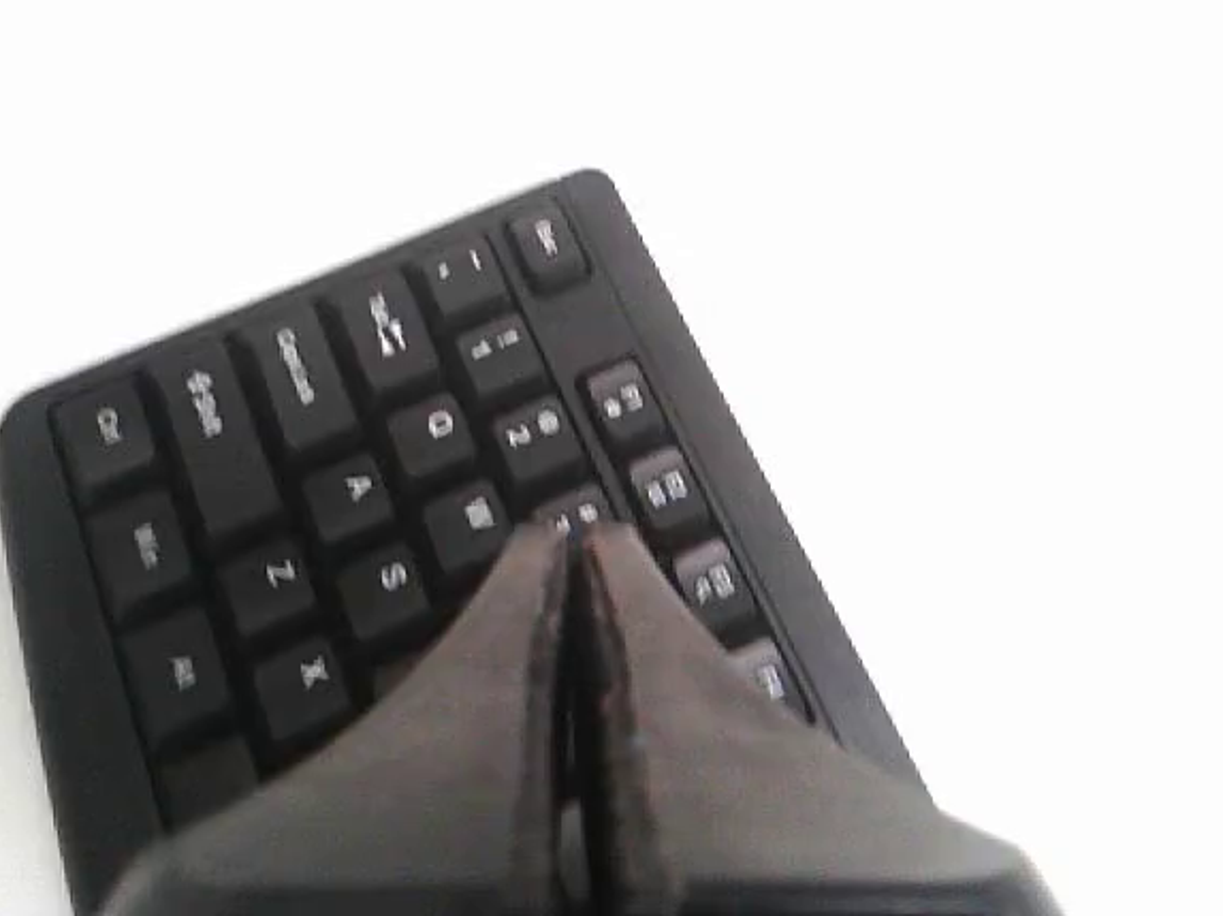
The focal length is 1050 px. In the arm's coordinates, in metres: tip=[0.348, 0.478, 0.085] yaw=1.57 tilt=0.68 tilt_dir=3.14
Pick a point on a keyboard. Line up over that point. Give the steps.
Keyboard: pixel (255, 509)
Spot straight below the gripper: (549, 682)
Offset right in the image ≈ -0.057 m
Offset up in the image ≈ 0.030 m
Image right, in the arm's axes = (cos(yaw), sin(yaw)) = (cos(1.57), sin(1.57)) = (0.001, 1.000)
Image up, in the arm's axes = (-sin(yaw), cos(yaw)) = (-1.000, 0.001)
Move = offset right · image right + offset up · image up = -0.057 · (0.001, 1.000) + 0.030 · (-1.000, 0.001) = (-0.030, -0.057) m
Goal = tip + move = (0.348, 0.478) + (-0.030, -0.057) = (0.318, 0.421) m
Length of the move = √((-0.030)² + (-0.057)²) = 0.064 m
Lined up before the move (within 0.02 m)? 0.064 ≥ 0.02, so no
